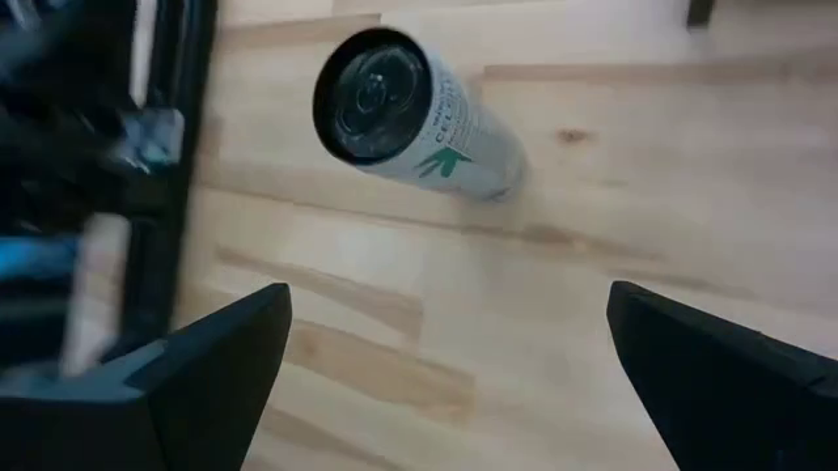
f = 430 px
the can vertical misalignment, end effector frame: up: 40 millimetres
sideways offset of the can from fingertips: left: 14 millimetres
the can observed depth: 157 millimetres
